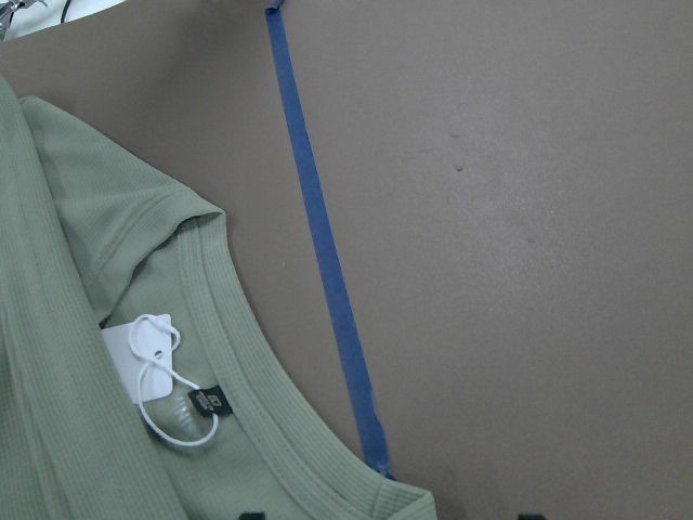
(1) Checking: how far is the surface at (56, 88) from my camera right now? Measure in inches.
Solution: roughly 13.0 inches
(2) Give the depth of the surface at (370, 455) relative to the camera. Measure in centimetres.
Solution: roughly 19.4 centimetres
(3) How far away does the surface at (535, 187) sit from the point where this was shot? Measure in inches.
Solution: roughly 9.3 inches
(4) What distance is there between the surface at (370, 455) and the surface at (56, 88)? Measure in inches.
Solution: roughly 12.1 inches
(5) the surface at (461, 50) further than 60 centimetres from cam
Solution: no
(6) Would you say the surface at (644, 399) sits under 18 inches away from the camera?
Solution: yes
